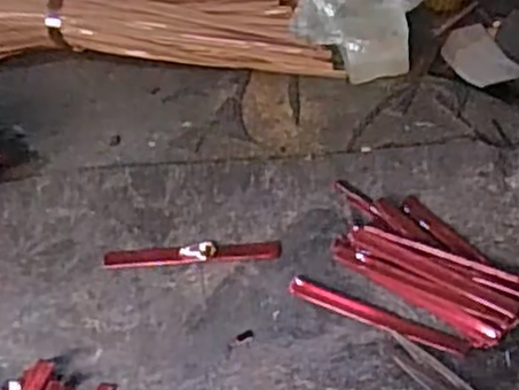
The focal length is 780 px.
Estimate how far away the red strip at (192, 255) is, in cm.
64.1
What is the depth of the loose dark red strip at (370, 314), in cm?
60.9
